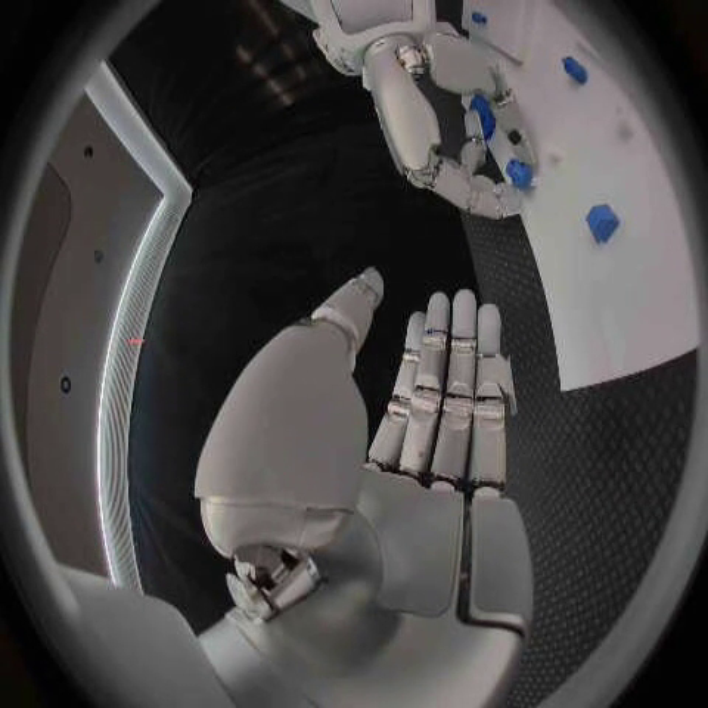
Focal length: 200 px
How far from the camera would you say pixel (x=260, y=162) is? In millimetres, please. Format: JSON -> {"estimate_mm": 1216}
what is distance of pixel (x=519, y=241) to the camera
In millimetres, please. Format: JSON -> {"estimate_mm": 178}
Pixel (x=499, y=254) to pixel (x=519, y=241), how far? In millimetres, please. Format: JSON -> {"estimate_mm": 47}
Could you work out the distance between pixel (x=191, y=350) and pixel (x=365, y=183)? In millimetres, please. Format: JSON -> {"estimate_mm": 1162}
Looking at this photo, what's the depth of pixel (x=191, y=350)? In millimetres, please. Format: JSON -> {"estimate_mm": 857}
Between pixel (x=516, y=227) and pixel (x=260, y=162), how far is it? In millimetres, please. Format: JSON -> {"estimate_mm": 1789}
In this picture, how far from the camera is pixel (x=516, y=227)? In millimetres, please. Format: JSON -> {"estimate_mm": 178}
